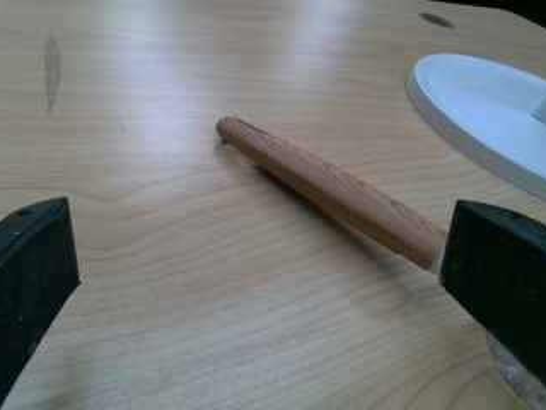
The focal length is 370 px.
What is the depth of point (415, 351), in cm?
13.4
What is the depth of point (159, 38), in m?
0.27
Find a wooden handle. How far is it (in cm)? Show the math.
Location: (338, 192)
Opposite edges: (319, 206), (341, 169)
Size in pixels = sqrt((341 - 319)**2 + (206 - 169)**2) = 43 px
Real size ~ 1.9 cm
Distance = focal length * real size / size in pixels = 370 * 1.9 / 43 = 16.3 cm
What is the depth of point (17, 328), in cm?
6.6
